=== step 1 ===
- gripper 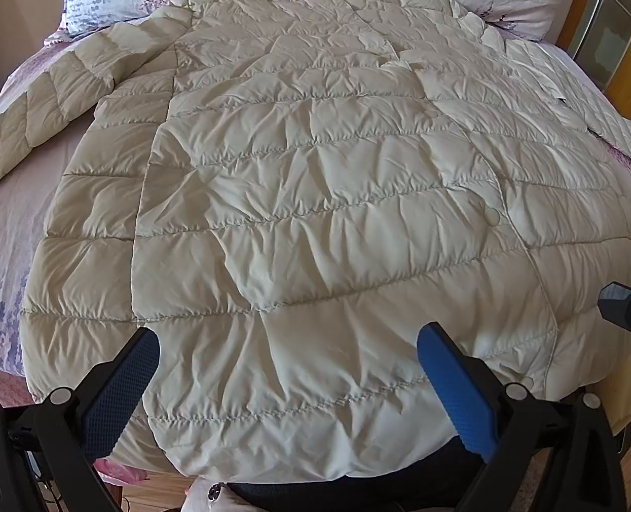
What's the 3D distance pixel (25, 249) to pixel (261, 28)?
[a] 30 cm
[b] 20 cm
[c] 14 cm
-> a
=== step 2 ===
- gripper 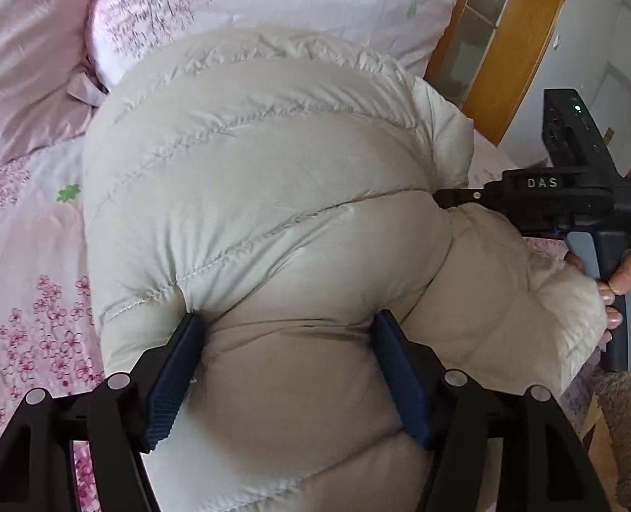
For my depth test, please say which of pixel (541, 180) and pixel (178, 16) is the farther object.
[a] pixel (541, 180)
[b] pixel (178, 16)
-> b
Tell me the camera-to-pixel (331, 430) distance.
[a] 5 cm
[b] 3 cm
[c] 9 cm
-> c
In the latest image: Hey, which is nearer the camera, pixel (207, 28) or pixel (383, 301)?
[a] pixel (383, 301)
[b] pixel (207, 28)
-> a
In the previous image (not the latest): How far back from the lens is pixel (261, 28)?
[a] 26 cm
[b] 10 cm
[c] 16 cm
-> a
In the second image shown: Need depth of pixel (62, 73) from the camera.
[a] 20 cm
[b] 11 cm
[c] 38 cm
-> a
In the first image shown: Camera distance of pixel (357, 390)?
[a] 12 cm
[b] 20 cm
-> a
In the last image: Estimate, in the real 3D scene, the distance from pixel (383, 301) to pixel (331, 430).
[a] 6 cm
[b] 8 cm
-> a
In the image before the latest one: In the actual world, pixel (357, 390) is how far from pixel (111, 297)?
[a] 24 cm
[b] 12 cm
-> b
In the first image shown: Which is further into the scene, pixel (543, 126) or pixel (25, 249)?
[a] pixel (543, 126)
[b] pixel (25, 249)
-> a
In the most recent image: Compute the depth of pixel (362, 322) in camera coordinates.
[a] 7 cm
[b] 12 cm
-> b
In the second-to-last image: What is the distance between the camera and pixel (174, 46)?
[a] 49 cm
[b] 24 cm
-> b
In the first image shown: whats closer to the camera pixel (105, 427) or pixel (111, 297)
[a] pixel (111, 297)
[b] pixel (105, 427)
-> b
